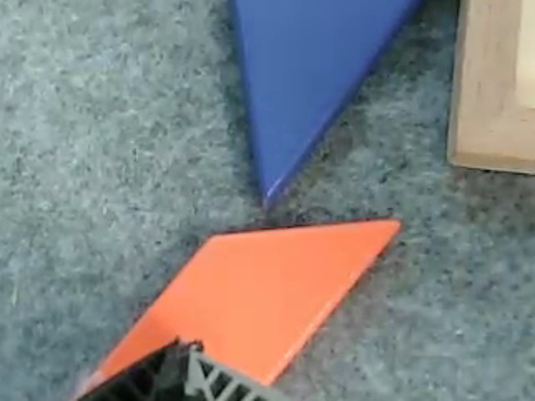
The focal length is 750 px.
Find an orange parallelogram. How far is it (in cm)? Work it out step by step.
Location: (269, 292)
Endpoints: (190, 260), (299, 352)
Span in pixels = √((299 - 190)² + (352 - 260)²) = 143 px
Actual span ≈ 2.5 cm
Depth = focal length · actual span / span in pixels = 750 · 2.5 / 143 = 13.1 cm
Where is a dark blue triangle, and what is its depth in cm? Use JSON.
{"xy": [326, 19], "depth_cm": 13.9}
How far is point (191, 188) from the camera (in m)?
0.14
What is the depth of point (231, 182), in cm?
14.5
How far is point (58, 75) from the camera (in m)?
0.15
